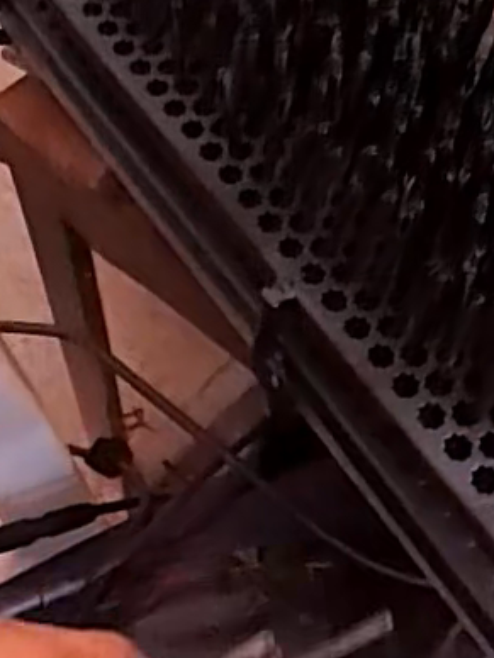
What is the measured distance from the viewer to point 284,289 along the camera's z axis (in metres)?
0.31

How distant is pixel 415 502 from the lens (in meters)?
0.32

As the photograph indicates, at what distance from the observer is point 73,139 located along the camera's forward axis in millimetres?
451

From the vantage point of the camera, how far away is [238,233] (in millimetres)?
334

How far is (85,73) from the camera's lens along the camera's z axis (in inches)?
15.15

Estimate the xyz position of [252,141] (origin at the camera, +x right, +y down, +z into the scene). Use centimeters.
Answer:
(0.2, -6.6, 33.9)

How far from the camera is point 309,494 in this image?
0.42 m

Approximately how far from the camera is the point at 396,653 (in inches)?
14.62

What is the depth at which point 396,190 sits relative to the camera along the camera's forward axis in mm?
280

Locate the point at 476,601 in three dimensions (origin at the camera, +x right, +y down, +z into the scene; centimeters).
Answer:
(7.0, 8.2, 30.4)

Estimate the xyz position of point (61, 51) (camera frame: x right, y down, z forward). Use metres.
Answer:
(-0.076, -0.115, 0.402)

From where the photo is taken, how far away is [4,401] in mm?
370
